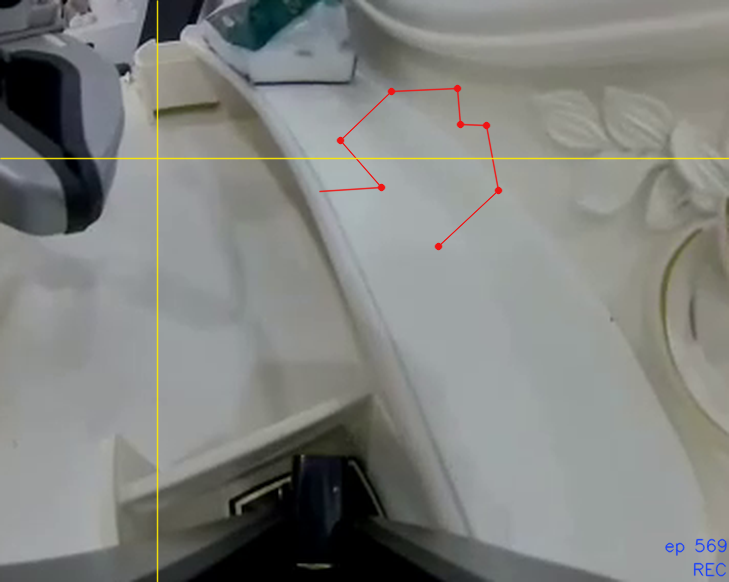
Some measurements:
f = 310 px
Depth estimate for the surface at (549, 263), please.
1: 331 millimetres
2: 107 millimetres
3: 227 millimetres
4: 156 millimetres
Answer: 4
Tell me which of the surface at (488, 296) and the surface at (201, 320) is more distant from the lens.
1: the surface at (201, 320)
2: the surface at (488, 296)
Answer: 1
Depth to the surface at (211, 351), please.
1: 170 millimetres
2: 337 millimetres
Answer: 1
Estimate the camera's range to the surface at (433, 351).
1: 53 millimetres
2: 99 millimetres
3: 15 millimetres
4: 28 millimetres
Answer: 2
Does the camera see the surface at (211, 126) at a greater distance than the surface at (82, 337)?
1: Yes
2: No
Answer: 1
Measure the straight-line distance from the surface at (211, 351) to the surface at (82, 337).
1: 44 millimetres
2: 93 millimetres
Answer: 2
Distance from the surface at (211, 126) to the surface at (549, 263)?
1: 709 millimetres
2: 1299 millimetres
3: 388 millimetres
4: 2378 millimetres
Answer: 3
